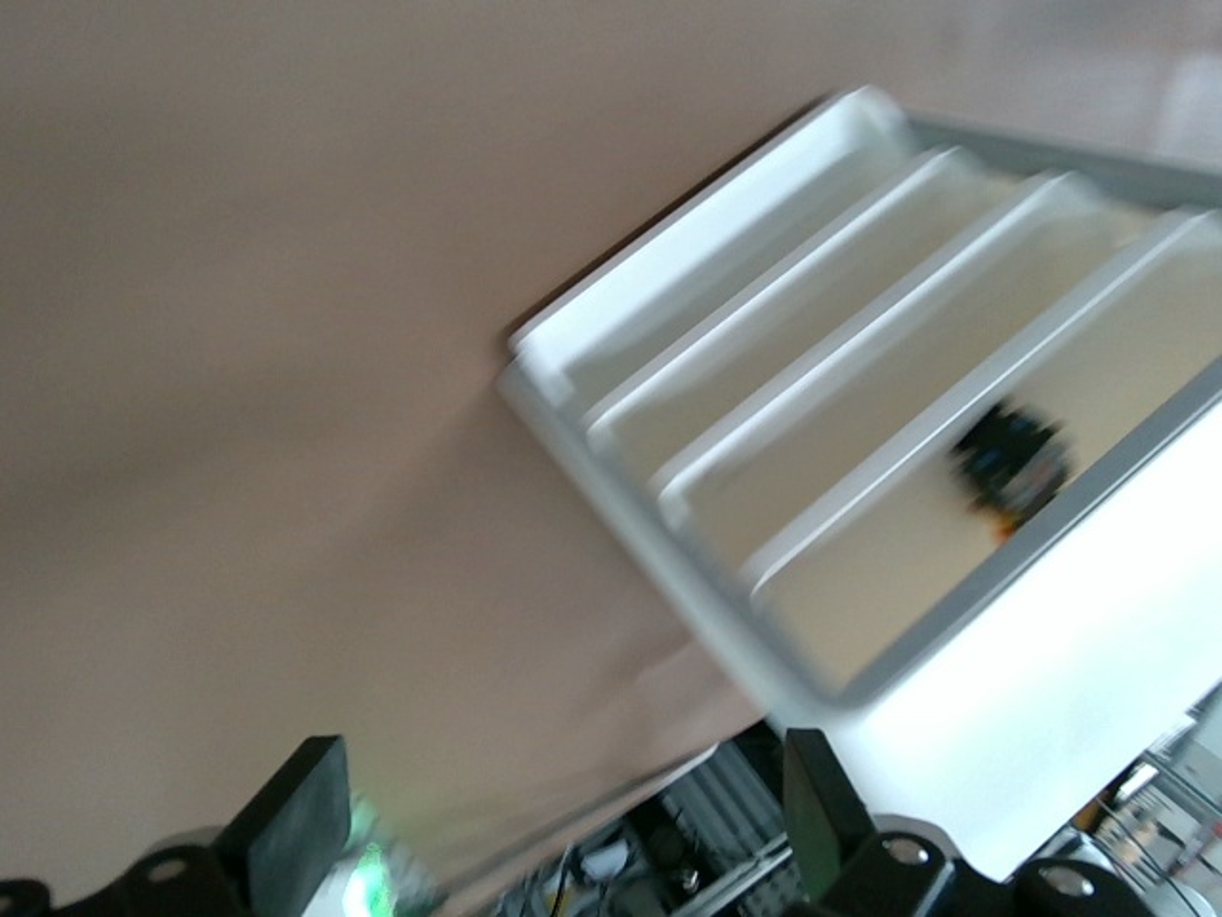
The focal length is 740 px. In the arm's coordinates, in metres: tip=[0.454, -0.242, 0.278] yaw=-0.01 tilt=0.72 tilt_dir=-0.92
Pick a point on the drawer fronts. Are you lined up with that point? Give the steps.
Drawer fronts: at (841, 381)
Where the gripper would land, going straight down: (321, 296)
Offset right in the image ≈ 0.199 m
Offset up in the image ≈ -0.026 m
Image right, in the arm's axes = (cos(yaw), sin(yaw)) = (cos(-0.01), sin(-0.01)) = (1.000, -0.010)
Image up, in the arm's axes = (-sin(yaw), cos(yaw)) = (0.010, 1.000)
Move = offset right · image right + offset up · image up = 0.199 · (1.000, -0.010) + (-0.026) · (0.010, 1.000) = (0.199, -0.028) m
Goal = tip + move = (0.454, -0.242) + (0.199, -0.028) = (0.653, -0.270) m
Distance to move = √(0.199² + (-0.028)²) = 0.201 m
Lined up (within 0.02 m)? 0.201 ≥ 0.02, so no
